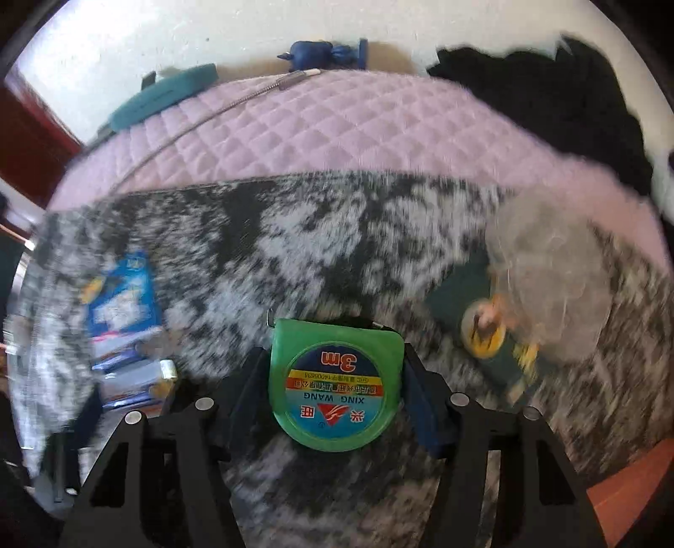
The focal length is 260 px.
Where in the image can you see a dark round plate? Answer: no dark round plate visible
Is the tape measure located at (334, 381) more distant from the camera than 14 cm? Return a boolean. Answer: false
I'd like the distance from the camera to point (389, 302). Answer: 12.0 cm
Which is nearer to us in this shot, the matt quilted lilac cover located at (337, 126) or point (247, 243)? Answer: point (247, 243)
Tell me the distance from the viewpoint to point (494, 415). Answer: 6.6 cm
